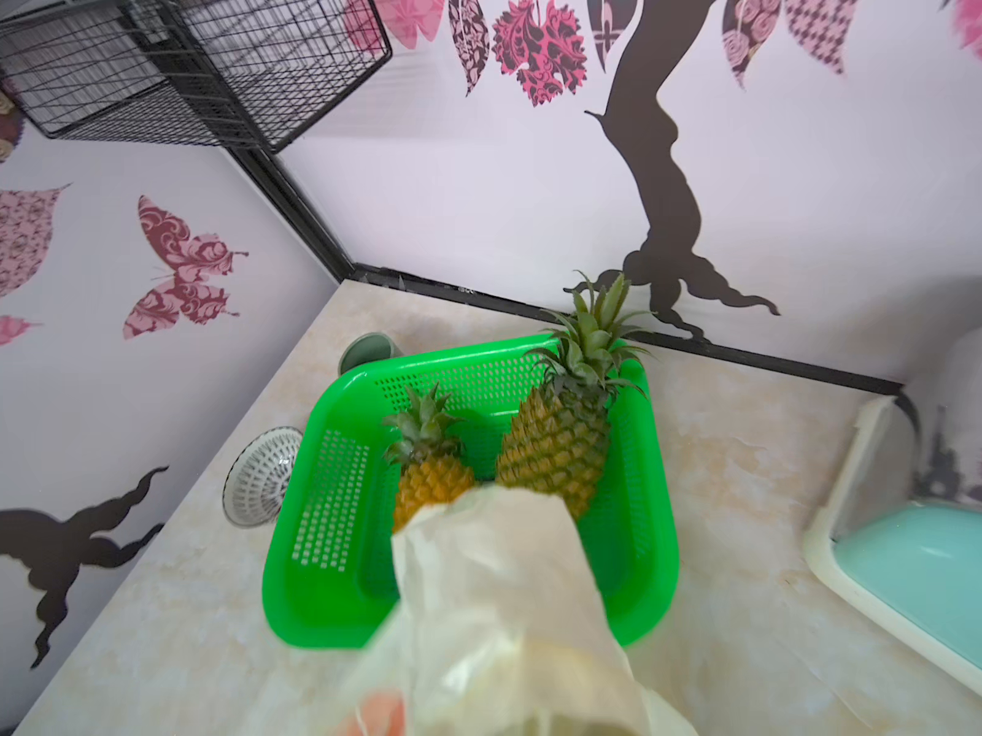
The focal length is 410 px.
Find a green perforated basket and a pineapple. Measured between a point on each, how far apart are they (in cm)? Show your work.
Green perforated basket: pixel (331, 591), depth: about 42.2 cm
Pineapple: pixel (437, 479), depth: about 40.0 cm
Difference in the image plane: about 16.0 cm
Depth difference = 42.2 - 40.0 = 2.2 cm
Total distance = sqrt(difference in the image plane^2 + depth difference^2) = sqrt(16.0^2 + 2.2^2) = 16.2 cm
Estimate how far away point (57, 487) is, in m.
0.519
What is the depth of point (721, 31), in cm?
29.0
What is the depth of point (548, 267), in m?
0.557
